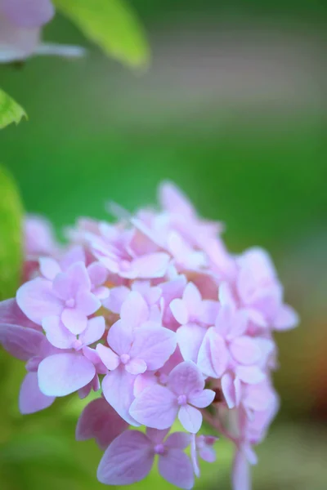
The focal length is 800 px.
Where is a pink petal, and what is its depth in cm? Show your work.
Pixel: (64, 374)
Opposite edges: (38, 380), (93, 367)
Size in pixels = √((93 − 38)² + (380 − 367)²) = 57 px
Actual size ≈ 2.0 cm
Depth = focal length × actual size / size in pixels = 800 × 2.0 / 57 = 28.1 cm
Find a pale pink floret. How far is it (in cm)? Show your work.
Pixel: (174, 400)
Opposite edges: (135, 419), (203, 385)
Size in pixels = √((203 − 135)² + (419 − 385)²) = 76 px
Actual size ≈ 2.8 cm
Depth = focal length × actual size / size in pixels = 800 × 2.8 / 76 = 29.5 cm
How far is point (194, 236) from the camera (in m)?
0.368
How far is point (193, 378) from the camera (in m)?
0.290
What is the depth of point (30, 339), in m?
0.297
